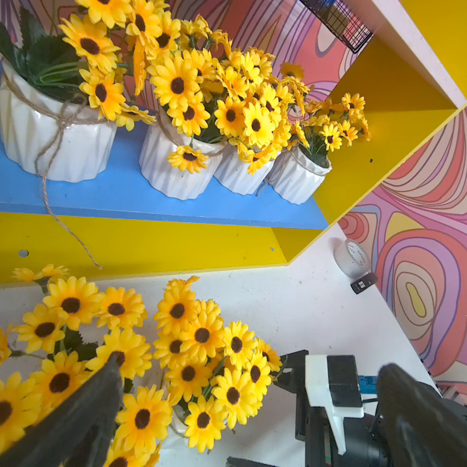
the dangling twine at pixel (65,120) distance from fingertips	23.2 centimetres
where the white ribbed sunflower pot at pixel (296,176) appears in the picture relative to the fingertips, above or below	Above
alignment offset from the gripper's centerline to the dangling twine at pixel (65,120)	Left by 14.9 centimetres, then up by 6.6 centimetres
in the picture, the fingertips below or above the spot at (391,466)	Above
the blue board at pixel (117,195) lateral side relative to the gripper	Left
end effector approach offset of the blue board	20.3 centimetres
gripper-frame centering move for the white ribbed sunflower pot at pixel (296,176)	Right by 8.3 centimetres, then down by 3.5 centimetres
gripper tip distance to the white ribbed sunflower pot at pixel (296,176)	37.8 centimetres
